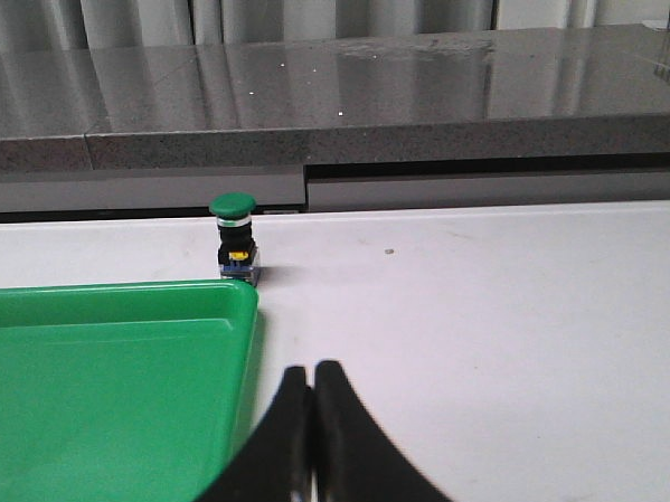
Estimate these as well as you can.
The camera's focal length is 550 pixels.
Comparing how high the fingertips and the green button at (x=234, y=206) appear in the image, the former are lower.
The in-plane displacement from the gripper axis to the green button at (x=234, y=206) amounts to 6.6cm to the left and 4.9cm down.
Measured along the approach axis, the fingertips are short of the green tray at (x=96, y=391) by 22.0cm.
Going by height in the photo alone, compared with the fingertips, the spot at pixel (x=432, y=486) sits lower.
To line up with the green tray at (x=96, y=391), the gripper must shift left.
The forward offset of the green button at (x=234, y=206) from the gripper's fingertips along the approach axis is 33.7cm.
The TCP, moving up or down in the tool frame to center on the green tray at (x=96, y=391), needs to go 14.7cm down.
